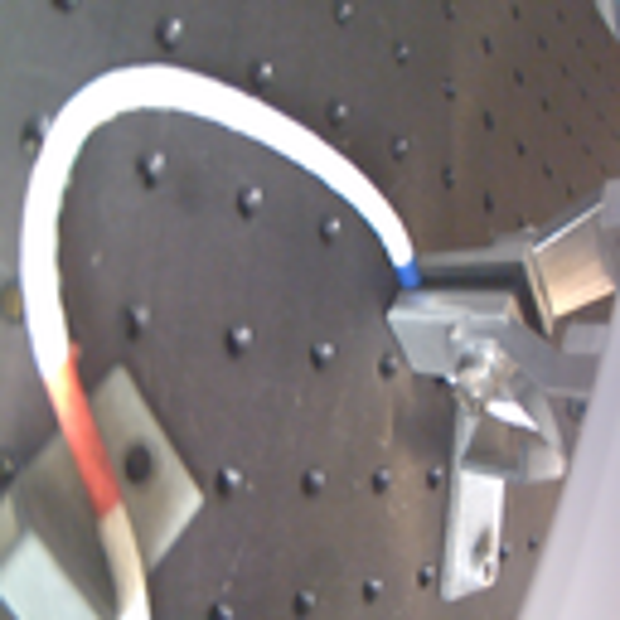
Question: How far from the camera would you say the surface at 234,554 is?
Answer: about 115 millimeters

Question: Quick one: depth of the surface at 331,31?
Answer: about 136 millimeters

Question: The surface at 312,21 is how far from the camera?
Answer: about 132 millimeters

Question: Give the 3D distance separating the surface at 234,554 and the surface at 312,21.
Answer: about 105 millimeters

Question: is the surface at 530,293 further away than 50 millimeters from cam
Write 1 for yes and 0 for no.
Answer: 1

